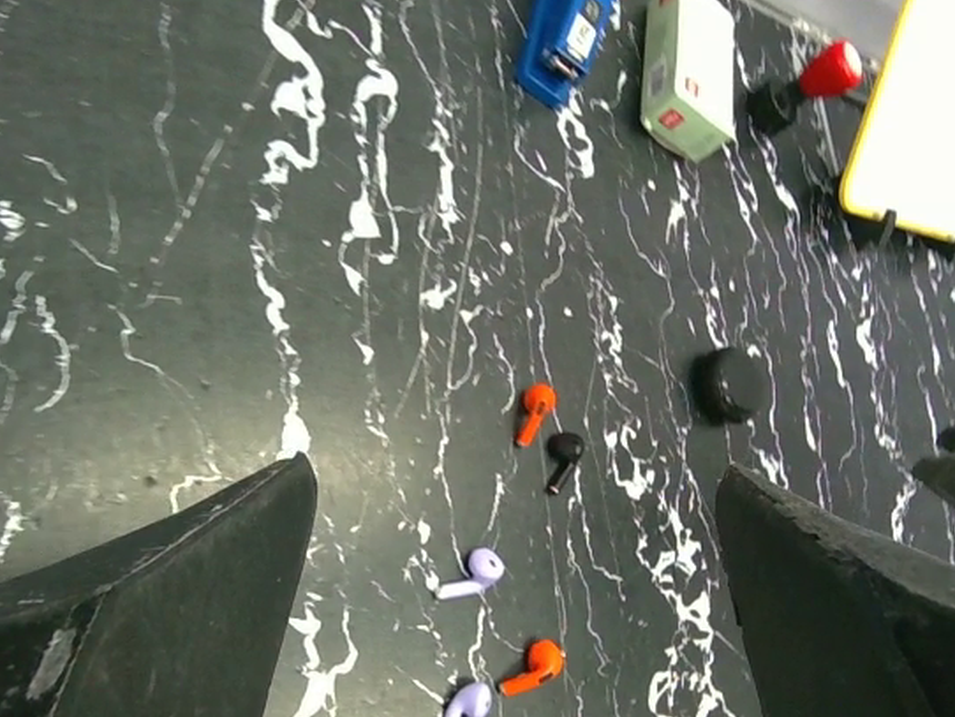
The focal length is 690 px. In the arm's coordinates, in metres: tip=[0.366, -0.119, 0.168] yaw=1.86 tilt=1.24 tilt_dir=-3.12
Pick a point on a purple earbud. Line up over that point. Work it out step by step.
Purple earbud: pixel (471, 703)
Where the gripper would land: (279, 521)
Gap right in the image: about 0.085 m
Gap up in the image: about -0.071 m
Image right, in the arm's axes = (cos(yaw), sin(yaw)) = (cos(1.86), sin(1.86)) = (-0.285, 0.958)
Image up, in the arm's axes = (-sin(yaw), cos(yaw)) = (-0.958, -0.285)
Move = gap right * image right + gap up * image up = 0.085 * (-0.285, 0.958) + (-0.071) * (-0.958, -0.285) = (0.044, 0.102) m
Target = tip + move = (0.366, -0.119) + (0.044, 0.102) = (0.410, -0.017) m
Length of the move = sqrt(0.044^2 + 0.102^2) = 0.111 m
Lined up already (within 0.02 m)? 0.111 >= 0.02, so no
